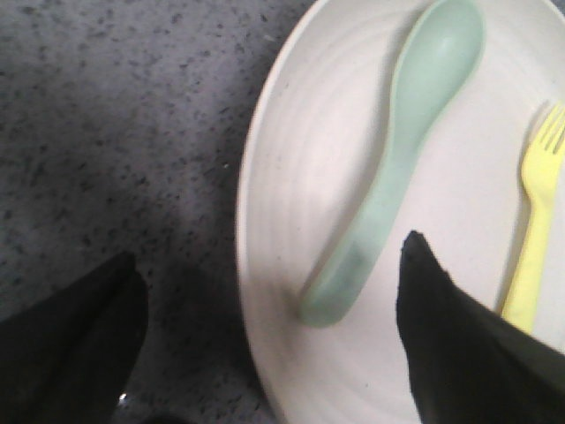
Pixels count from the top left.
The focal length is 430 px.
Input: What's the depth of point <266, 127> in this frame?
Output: about 13.6 centimeters
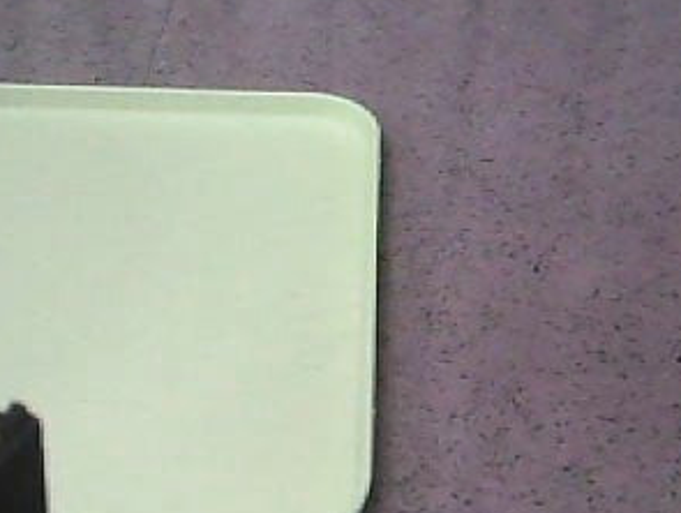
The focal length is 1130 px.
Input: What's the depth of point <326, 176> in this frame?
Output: about 51.5 centimeters
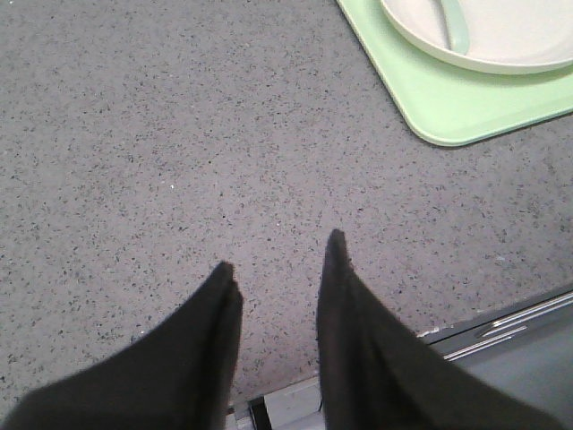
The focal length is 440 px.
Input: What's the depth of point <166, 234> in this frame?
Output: about 32.9 centimeters
